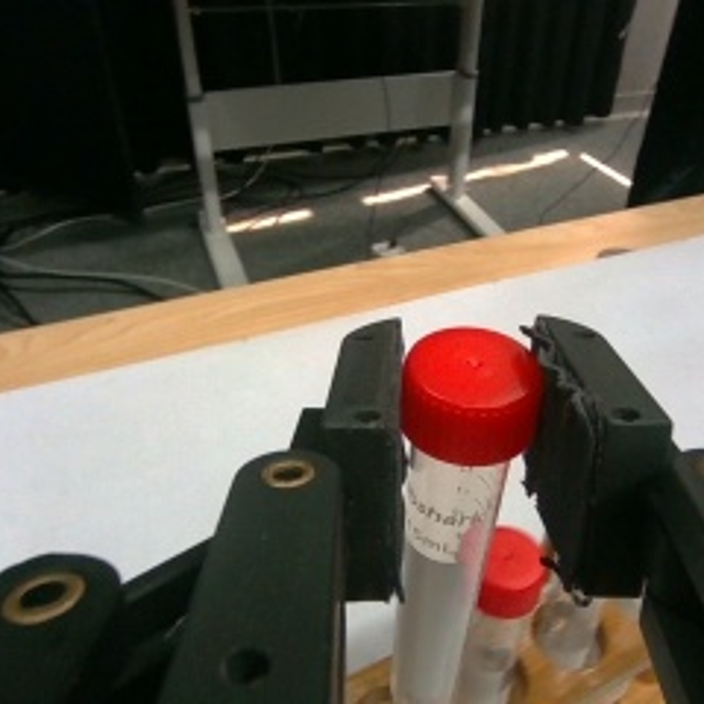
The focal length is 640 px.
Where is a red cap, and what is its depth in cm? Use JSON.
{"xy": [514, 579], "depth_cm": 15.4}
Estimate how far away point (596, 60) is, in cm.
246.0
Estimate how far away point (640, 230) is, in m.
0.633
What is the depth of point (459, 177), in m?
1.922
